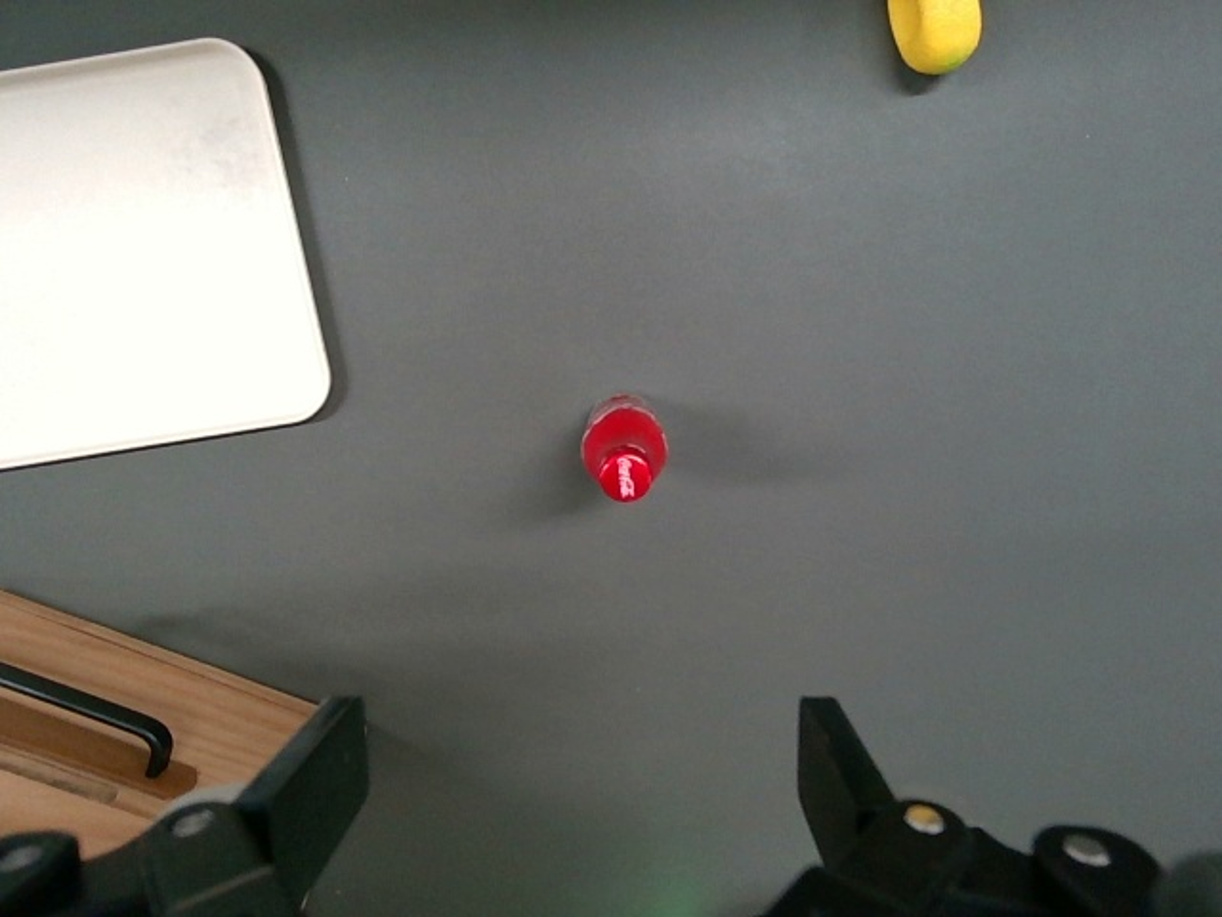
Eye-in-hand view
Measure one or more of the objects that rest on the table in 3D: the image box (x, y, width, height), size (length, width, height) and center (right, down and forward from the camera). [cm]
red bottle: [580, 394, 88, 108], [4.6, 4.6, 17.4], [0.7, -1.7, 47.9] cm

